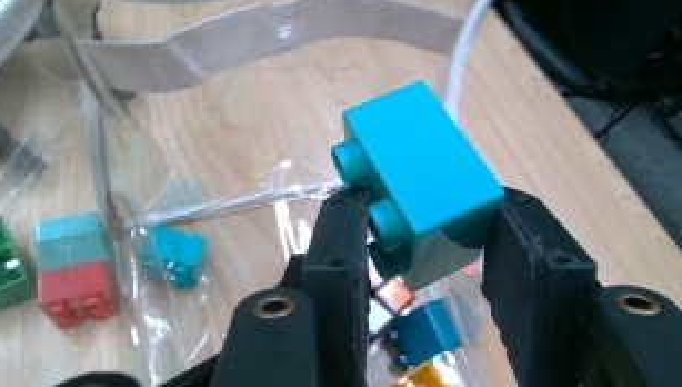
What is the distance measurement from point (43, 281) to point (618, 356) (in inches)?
11.18

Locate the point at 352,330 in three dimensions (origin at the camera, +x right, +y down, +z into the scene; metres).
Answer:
(0.002, 0.021, 0.073)

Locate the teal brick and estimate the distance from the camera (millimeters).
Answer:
(423,179), 89 millimeters

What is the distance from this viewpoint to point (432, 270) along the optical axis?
0.096m

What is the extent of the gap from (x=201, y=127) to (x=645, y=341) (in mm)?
367

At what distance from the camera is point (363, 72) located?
0.459m

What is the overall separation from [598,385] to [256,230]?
0.957 feet

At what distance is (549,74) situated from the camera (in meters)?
1.633

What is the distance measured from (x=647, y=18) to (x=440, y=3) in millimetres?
1174

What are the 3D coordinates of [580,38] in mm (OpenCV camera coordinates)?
(800, -515, 1533)

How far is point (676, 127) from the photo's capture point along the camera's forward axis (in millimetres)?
1622

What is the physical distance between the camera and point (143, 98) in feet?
1.287

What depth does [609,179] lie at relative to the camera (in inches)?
17.37

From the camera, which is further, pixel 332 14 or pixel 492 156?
pixel 492 156

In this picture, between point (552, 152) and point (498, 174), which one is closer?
point (498, 174)

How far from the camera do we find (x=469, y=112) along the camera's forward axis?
0.456 meters

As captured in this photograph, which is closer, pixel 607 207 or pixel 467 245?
pixel 467 245

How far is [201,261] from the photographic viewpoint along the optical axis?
302 millimetres
